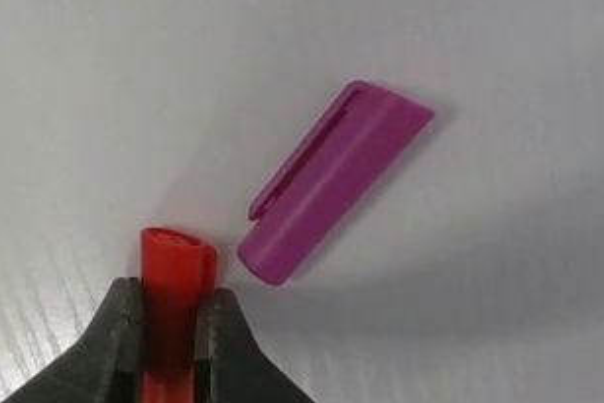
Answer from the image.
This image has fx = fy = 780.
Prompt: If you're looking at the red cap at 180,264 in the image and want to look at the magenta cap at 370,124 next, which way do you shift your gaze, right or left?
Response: right

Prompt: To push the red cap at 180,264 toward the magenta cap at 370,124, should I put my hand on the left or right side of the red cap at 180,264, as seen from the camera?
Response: left

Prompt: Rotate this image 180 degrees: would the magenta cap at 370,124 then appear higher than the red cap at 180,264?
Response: no

